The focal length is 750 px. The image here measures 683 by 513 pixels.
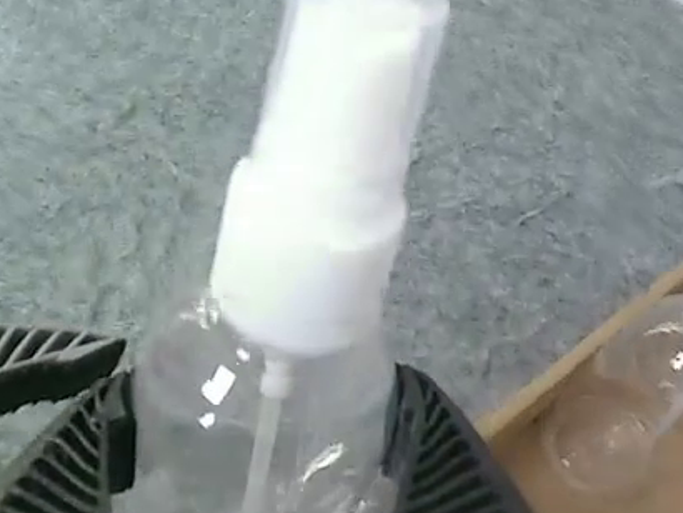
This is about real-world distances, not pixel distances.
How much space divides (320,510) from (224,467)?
19mm

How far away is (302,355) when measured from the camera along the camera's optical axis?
113 millimetres

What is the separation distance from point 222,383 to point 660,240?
371mm

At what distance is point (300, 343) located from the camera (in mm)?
112

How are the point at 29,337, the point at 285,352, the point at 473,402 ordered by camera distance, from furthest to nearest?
the point at 473,402 → the point at 29,337 → the point at 285,352

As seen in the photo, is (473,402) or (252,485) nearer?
(252,485)

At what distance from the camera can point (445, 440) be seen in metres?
0.114

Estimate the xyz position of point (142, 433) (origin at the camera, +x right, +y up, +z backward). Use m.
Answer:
(-0.032, -0.029, -0.119)

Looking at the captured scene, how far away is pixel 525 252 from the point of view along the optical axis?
416mm

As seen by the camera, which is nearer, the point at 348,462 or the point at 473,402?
the point at 348,462

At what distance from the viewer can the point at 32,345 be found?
15.8 cm

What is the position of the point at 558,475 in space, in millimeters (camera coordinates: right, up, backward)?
(98, -99, -347)

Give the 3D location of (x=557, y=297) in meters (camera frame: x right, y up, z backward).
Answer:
(0.112, -0.021, -0.401)

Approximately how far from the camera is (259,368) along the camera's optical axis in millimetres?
114

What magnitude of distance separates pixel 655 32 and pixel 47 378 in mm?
485

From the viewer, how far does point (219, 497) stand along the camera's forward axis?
122mm

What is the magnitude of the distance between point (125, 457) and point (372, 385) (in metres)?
0.041

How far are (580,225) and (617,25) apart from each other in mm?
172

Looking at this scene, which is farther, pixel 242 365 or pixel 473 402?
pixel 473 402

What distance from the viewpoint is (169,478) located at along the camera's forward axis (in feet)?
0.395

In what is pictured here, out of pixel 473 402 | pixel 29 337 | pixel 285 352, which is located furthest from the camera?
pixel 473 402

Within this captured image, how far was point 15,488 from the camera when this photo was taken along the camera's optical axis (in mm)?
93

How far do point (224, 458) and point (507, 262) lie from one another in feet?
1.026
